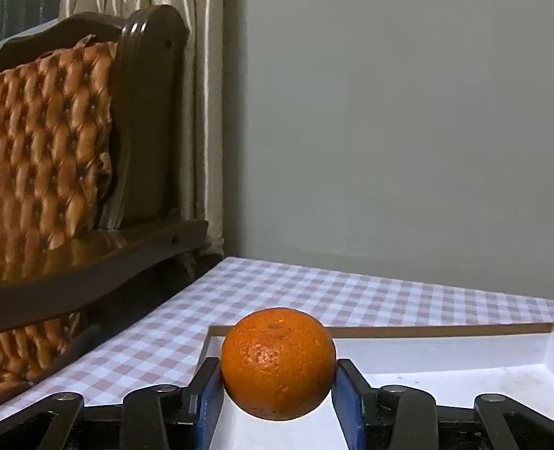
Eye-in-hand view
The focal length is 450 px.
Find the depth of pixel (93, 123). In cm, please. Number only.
58.3
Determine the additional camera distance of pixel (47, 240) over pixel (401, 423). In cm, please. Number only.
49.7
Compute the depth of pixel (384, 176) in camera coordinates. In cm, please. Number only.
64.9
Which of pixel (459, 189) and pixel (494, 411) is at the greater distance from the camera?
pixel (459, 189)
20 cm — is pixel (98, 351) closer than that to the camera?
No.
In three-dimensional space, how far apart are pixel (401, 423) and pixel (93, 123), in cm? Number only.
60.3
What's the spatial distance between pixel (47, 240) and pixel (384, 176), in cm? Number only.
50.1
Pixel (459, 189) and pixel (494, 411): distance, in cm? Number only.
57.4
